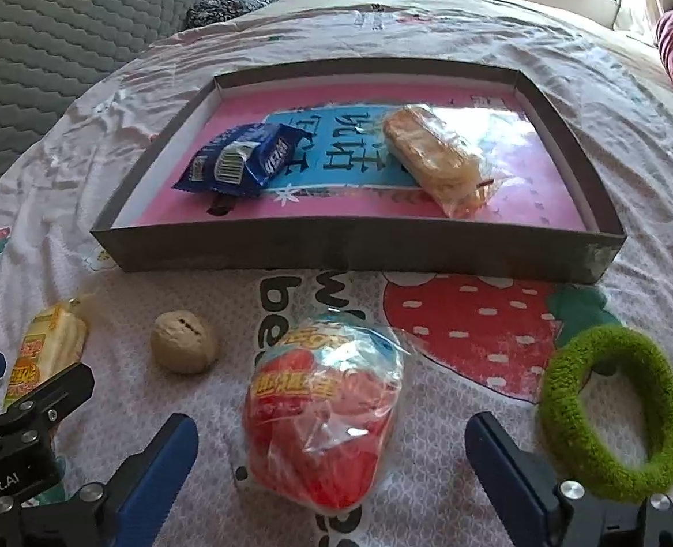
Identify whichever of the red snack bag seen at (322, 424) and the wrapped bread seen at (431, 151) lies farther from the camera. The wrapped bread
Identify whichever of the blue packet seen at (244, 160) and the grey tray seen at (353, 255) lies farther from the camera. The blue packet
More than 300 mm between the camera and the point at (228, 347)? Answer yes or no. No
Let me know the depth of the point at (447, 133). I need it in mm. 192 mm
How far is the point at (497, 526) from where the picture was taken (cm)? 9.1 cm
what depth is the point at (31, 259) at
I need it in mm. 228 mm
